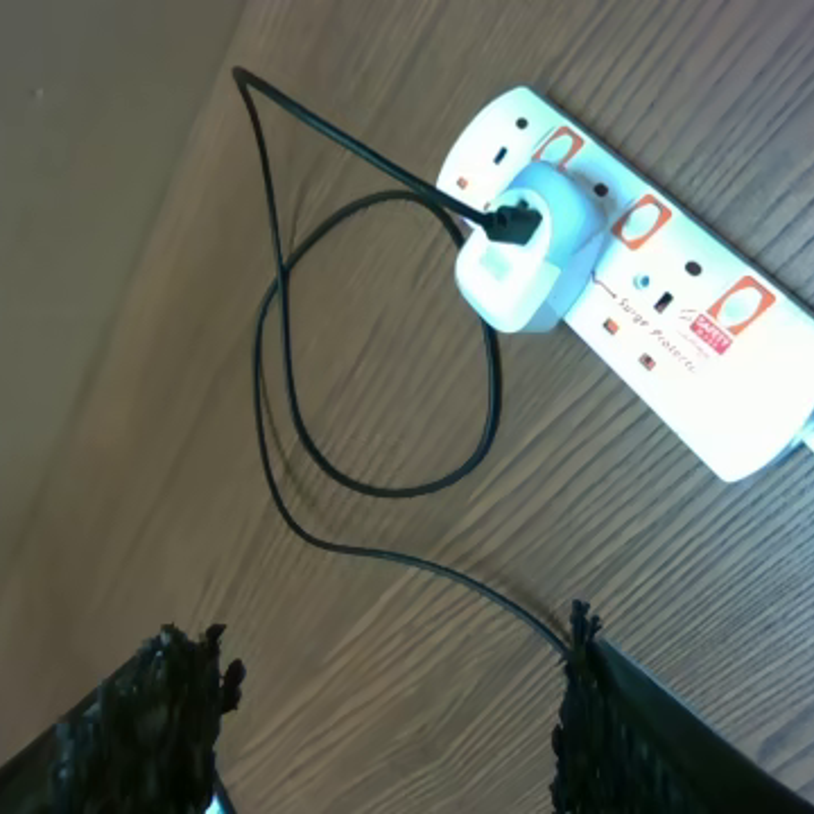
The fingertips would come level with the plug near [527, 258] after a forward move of 9.1 in.
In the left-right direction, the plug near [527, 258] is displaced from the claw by 2.1 in to the right.
